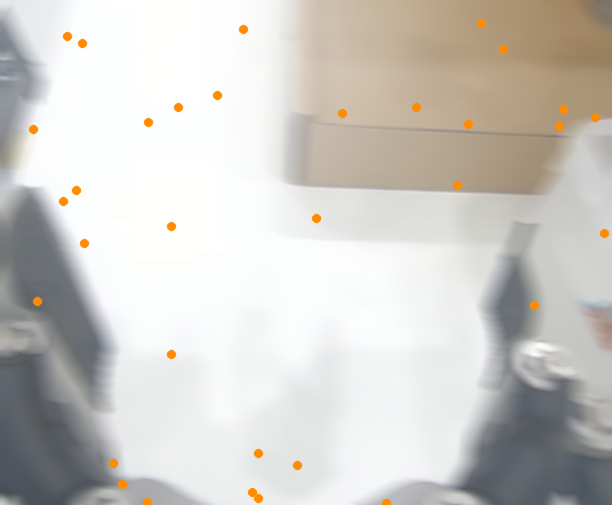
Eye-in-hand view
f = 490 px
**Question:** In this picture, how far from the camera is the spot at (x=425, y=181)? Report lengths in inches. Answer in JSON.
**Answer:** {"estimate_in": 11.9}

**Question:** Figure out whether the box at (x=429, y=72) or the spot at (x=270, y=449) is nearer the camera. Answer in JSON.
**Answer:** {"estimate": "spot at (x=270, y=449)"}

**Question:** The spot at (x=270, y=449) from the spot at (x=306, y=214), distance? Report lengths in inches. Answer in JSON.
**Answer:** {"estimate_in": 5.2}

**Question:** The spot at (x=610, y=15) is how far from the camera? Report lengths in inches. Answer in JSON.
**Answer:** {"estimate_in": 9.3}

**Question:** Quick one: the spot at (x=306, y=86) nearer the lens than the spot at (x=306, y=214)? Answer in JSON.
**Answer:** {"estimate": true}

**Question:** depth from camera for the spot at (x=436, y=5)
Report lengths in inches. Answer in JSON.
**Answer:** {"estimate_in": 15.1}

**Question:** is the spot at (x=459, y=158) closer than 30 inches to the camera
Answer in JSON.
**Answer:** {"estimate": true}

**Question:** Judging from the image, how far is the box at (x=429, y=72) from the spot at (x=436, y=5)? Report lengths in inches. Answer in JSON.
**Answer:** {"estimate_in": 2.9}

